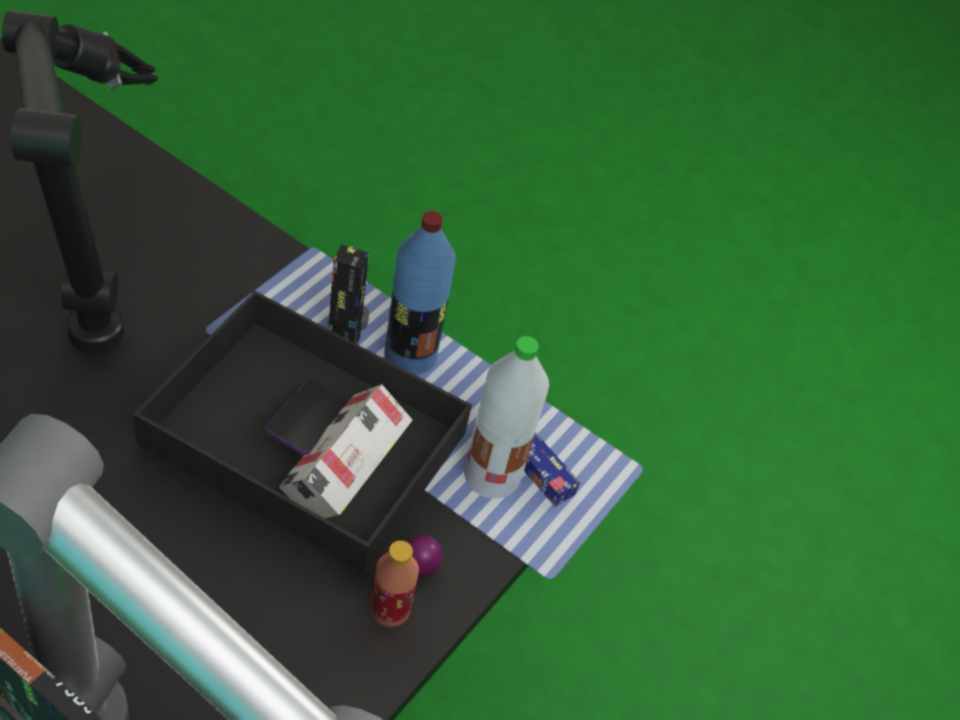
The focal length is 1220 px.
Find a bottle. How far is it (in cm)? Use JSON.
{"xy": [420, 296], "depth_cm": 182.9}
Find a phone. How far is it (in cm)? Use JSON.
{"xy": [305, 417], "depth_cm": 182.1}
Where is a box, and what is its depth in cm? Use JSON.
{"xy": [348, 292], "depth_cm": 187.7}
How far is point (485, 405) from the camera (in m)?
1.708
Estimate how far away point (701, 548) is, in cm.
271.6
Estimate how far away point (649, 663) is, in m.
2.517
